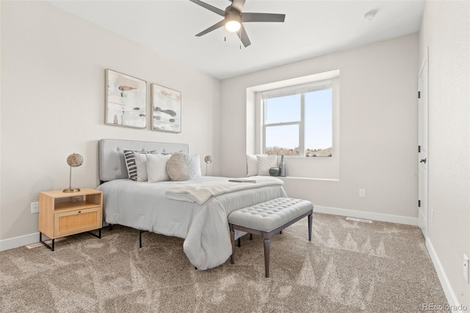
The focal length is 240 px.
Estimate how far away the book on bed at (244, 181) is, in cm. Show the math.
Opposite edges: (228, 180), (256, 181)
Actual span ~ 35.1 cm
Apparent span = sqrt((256 - 228)**2 + (181 - 180)**2) = 28 px
Depth = focal length * actual span / apparent span = 240 * 35.1 / 28 = 300.9 cm
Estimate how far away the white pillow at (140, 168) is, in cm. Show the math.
Opposite edges: (139, 153), (142, 181)
Actual span ~ 37.4 cm
Apparent span = sqrt((142 - 139)**2 + (181 - 153)**2) = 28 px
Depth = focal length * actual span / apparent span = 240 * 37.4 / 28 = 320.6 cm
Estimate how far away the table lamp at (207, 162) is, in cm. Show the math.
Opposite edges: (205, 156), (207, 175)
Actual span ~ 34.7 cm
Apparent span = sqrt((207 - 205)**2 + (175 - 156)**2) = 19 px
Depth = focal length * actual span / apparent span = 240 * 34.7 / 19 = 438.3 cm
